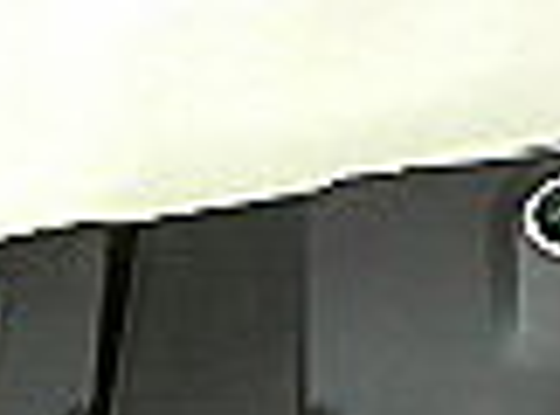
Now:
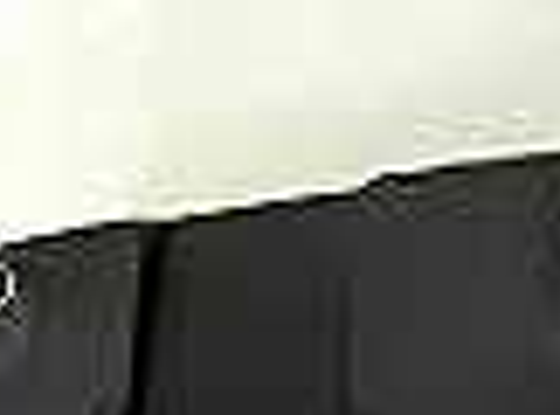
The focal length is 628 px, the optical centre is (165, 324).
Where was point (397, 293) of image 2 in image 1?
[354, 294]
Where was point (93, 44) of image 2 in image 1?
[63, 44]
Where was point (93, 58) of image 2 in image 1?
[63, 57]
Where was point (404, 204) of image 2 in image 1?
[361, 205]
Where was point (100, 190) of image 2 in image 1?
[71, 189]
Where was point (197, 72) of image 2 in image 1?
[166, 72]
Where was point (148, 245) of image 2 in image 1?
[113, 245]
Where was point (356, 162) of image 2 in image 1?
[322, 163]
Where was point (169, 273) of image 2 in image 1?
[134, 273]
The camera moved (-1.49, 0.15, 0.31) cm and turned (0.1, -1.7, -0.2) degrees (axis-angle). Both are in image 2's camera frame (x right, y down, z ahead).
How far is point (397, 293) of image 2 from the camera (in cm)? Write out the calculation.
Same point in image 1: (354, 294)
Lens distortion: small
With the camera's turn undone = (354, 294) rotated by (-0.1, 1.7, 0.2) degrees = (375, 296)
Shift in x = 375 - 397 = -22 px
Pixels from centre = 375 - 165 = 210 px
Depth = (focal length * move right - pixels from centre * move ahead) / shift = (628 * (-1.49) - 210 * 0.31) / (-22) = (-935.72 - 65.1) / (-22) = -1000.82 / (-22) = 45.5 cm
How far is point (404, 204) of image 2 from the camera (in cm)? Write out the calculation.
Same point in image 1: (361, 205)
Lens distortion: small
With the camera's turn undone = (361, 205) rotated by (-0.1, 1.7, 0.2) degrees = (382, 206)
Shift in x = 382 - 404 = -22 px
Pixels from centre = 382 - 165 = 217 px
Depth = (focal length * move right - pixels from centre * move ahead) / shift = (628 * (-1.49) - 217 * 0.31) / (-22) = (-935.72 - 67.27) / (-22) = -1002.99 / (-22) = 45.6 cm
